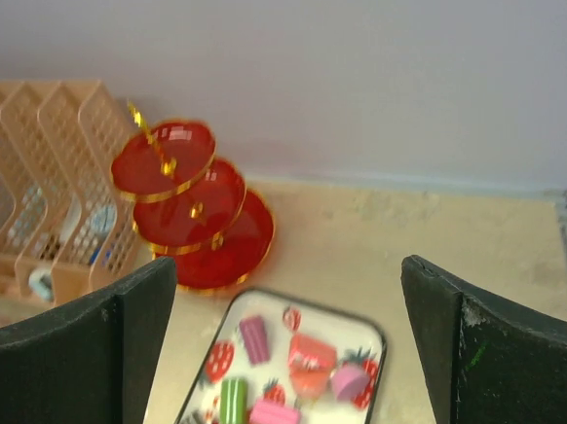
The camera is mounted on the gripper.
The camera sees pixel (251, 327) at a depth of 0.59 m.
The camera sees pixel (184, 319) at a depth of 0.67 m.
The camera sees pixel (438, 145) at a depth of 0.67 m.
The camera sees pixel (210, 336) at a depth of 0.64 m.
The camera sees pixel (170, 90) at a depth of 0.72 m.
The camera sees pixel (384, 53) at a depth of 0.56 m.
